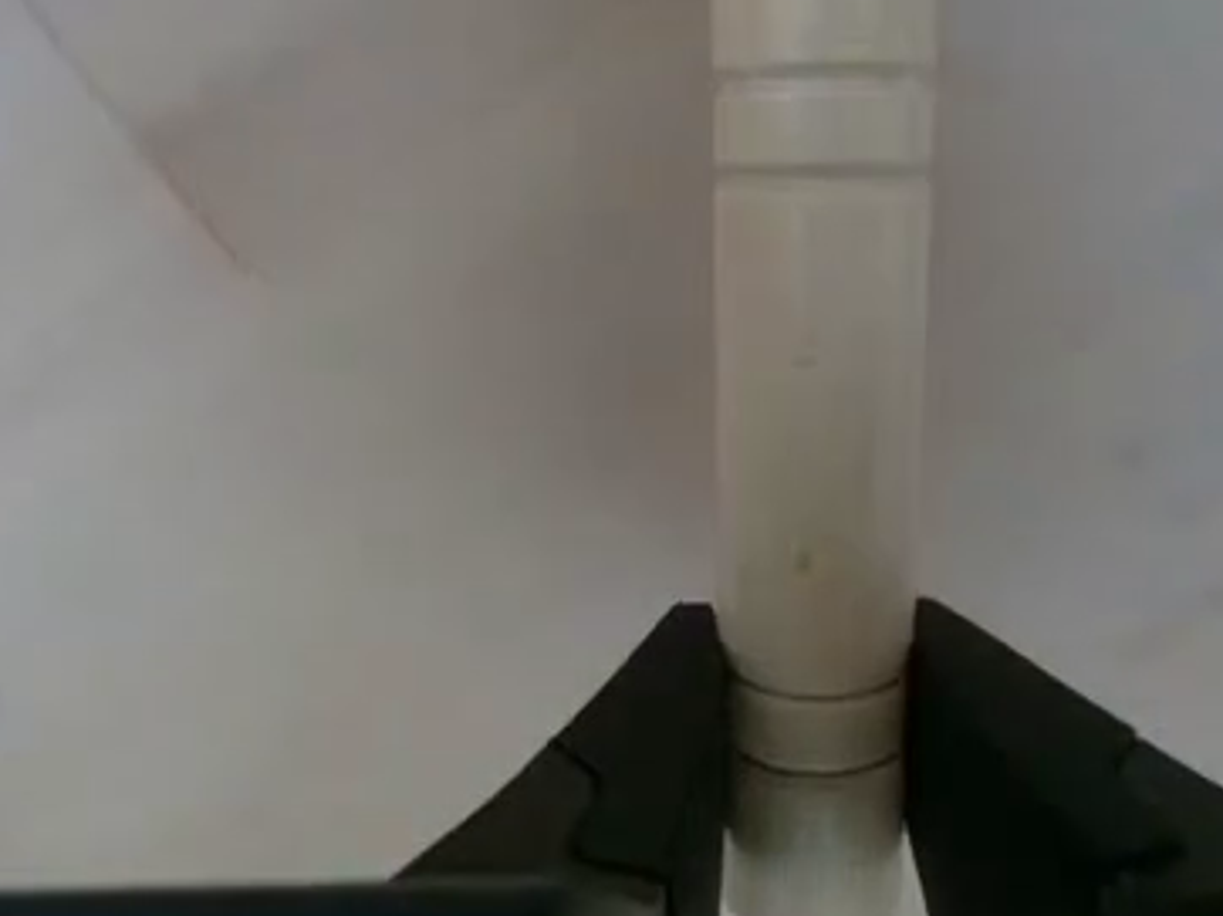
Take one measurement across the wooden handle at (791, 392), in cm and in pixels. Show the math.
Physical size ≈ 1.6 cm
Opposite edges: (717, 392), (920, 392)
Size in the image = 920 - 717 = 203 px
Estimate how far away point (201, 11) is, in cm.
9.0
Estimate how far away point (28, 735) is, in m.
0.121
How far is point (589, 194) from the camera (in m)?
0.100
